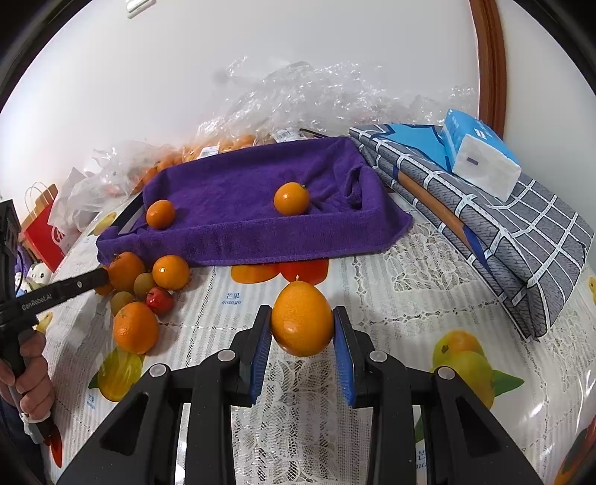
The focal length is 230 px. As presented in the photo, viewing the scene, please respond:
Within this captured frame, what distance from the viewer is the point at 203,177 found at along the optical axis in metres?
0.340

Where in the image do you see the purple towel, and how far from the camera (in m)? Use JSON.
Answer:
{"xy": [238, 209], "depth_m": 0.253}

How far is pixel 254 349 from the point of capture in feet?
0.253

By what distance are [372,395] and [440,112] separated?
1.734 feet

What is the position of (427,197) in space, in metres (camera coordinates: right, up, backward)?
(0.117, 0.053, -0.187)

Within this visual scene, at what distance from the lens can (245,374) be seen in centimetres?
6.7

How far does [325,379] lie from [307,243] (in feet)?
0.327

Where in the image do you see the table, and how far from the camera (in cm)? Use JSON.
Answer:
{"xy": [402, 295], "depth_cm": 15.0}

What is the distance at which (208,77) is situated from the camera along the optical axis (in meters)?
0.363

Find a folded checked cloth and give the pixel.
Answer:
(503, 231)

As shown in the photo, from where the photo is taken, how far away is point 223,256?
0.618ft

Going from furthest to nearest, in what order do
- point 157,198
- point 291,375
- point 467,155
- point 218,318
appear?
1. point 157,198
2. point 467,155
3. point 218,318
4. point 291,375

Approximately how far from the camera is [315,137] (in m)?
0.345

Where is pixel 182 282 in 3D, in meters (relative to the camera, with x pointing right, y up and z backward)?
(-0.102, -0.025, -0.175)

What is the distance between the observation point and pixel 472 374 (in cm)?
9.7

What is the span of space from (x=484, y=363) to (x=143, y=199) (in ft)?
1.457

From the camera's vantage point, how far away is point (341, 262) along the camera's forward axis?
18.1 centimetres

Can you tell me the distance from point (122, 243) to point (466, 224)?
330 millimetres

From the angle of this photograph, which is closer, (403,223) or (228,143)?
(403,223)

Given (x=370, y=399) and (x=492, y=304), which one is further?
(x=492, y=304)
